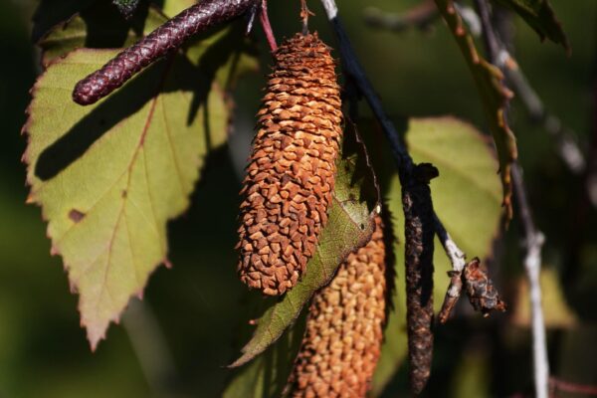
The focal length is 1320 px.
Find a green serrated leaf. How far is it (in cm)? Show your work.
Pixel: (116, 171)
Endpoints: (93, 344), (152, 67)
Size in pixels = sqrt((152 - 93)**2 + (344 - 67)**2) = 283 px
Actual size ~ 3.6 cm
Depth = focal length * actual size / size in pixels = 1320 * 3.6 / 283 = 16.8 cm
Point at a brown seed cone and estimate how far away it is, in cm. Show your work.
Pixel: (290, 167)
Endpoints: (270, 295), (313, 34)
Size in pixels = sqrt((313 - 270)**2 + (295 - 34)**2) = 265 px
Actual size ~ 2.9 cm
Depth = focal length * actual size / size in pixels = 1320 * 2.9 / 265 = 14.4 cm
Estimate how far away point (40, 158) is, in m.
0.16
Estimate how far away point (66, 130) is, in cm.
16.2
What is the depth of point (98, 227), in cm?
16.7
